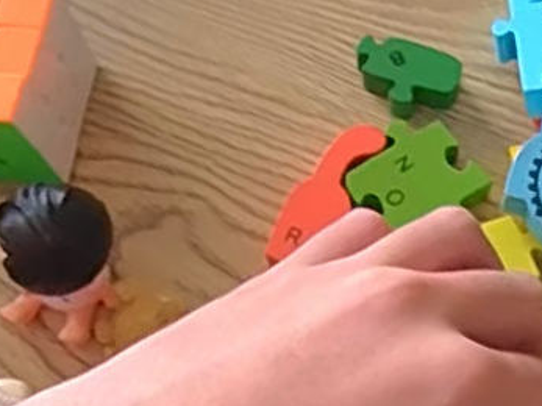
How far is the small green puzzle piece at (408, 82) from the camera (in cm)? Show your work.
Endpoints: (357, 67), (462, 67)
True size ~ 4.1 cm
Size in the image = 462 - 357 = 105 px
Focal length ~ 940 px
Distance = focal length * true size / size in the image = 940 * 4.1 / 105 = 36.7 cm
